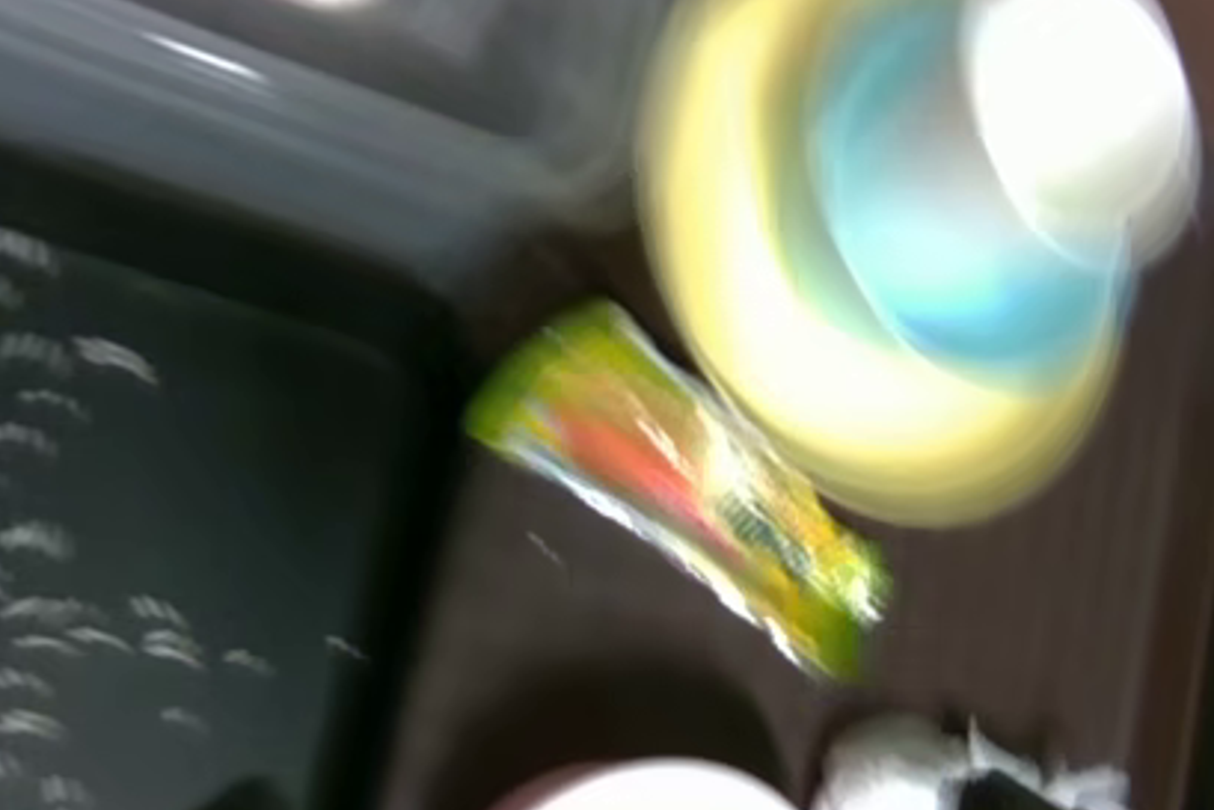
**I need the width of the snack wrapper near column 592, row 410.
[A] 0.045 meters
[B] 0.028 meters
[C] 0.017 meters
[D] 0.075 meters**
[A]

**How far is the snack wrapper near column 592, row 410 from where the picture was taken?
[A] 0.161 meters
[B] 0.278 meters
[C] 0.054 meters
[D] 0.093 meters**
[B]

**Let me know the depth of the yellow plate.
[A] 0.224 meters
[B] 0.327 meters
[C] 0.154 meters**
[B]

